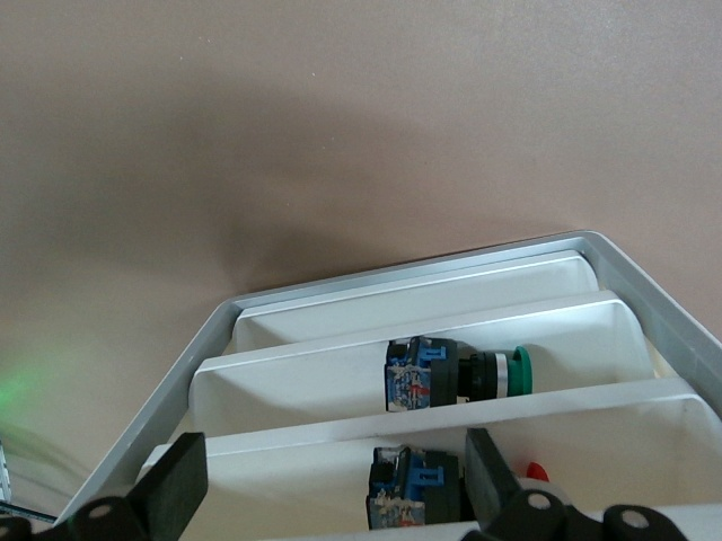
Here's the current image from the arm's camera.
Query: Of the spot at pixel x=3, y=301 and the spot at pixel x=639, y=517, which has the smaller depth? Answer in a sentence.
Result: Between the spot at pixel x=3, y=301 and the spot at pixel x=639, y=517, the one that comes first in depth is the spot at pixel x=639, y=517.
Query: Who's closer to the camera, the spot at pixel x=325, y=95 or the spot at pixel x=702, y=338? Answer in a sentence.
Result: Of the two, the spot at pixel x=325, y=95 and the spot at pixel x=702, y=338, the one nearest the camera is the spot at pixel x=702, y=338.
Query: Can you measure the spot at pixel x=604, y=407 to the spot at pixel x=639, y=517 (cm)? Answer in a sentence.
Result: The distance of the spot at pixel x=604, y=407 from the spot at pixel x=639, y=517 is about 8.7 cm.
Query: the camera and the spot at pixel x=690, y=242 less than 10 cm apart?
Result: no
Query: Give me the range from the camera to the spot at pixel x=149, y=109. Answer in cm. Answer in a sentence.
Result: The distance between the lens and the spot at pixel x=149, y=109 is 29.3 cm.
